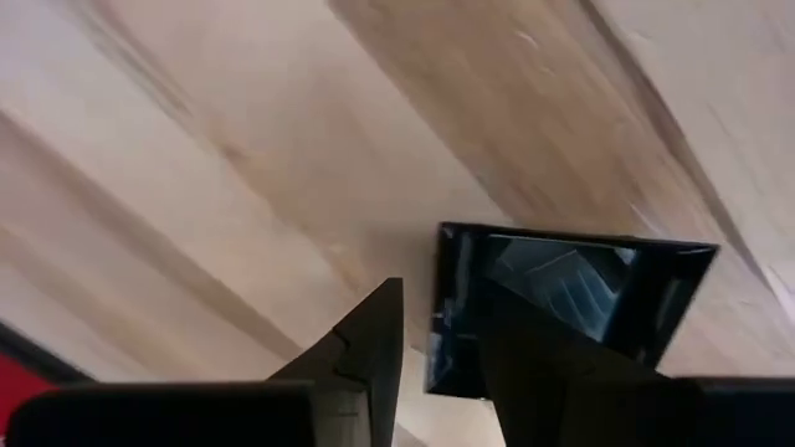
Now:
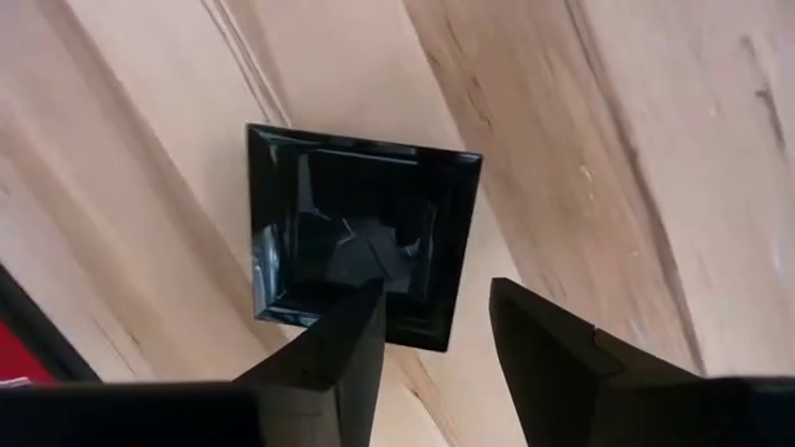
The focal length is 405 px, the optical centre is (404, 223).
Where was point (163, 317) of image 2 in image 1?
[148, 325]
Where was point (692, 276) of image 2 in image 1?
[707, 140]
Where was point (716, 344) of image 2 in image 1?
[758, 220]
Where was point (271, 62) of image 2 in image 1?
[119, 17]
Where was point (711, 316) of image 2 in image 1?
[744, 185]
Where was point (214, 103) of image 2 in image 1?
[86, 87]
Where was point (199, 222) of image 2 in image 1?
[134, 223]
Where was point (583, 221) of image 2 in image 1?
[544, 106]
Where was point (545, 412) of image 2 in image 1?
on the gripper
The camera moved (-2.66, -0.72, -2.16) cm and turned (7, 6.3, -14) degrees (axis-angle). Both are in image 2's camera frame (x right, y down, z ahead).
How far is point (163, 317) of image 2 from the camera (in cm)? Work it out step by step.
Same point in image 1: (148, 325)
Lens distortion: small
With the camera's turn undone = (148, 325) rotated by (-7, -6.3, 14) degrees = (45, 311)
Disparity in x = 45 - 163 = -118 px
Pixels from centre = 45 - 404 = -359 px
Depth = (focal length × move right - pixels from centre × move ahead) / disparity = (405 × (-2.66) - (-359) × (-2.16)) / (-118) = (-1077.3 - 775.44) / (-118) = -1852.74 / (-118) = 15.7 cm
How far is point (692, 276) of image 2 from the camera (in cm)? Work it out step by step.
Same point in image 1: (707, 140)
Lens distortion: small
With the camera's turn undone = (707, 140) rotated by (-7, -6.3, 14) degrees = (645, 258)
Disparity in x = 645 - 692 = -47 px
Pixels from centre = 645 - 404 = 241 px
Depth = (focal length × move right - pixels from centre × move ahead) / disparity = (405 × (-2.66) - 241 × (-2.16)) / (-47) = (-1077.3 - (-520.56)) / (-47) = -556.74 / (-47) = 11.8 cm
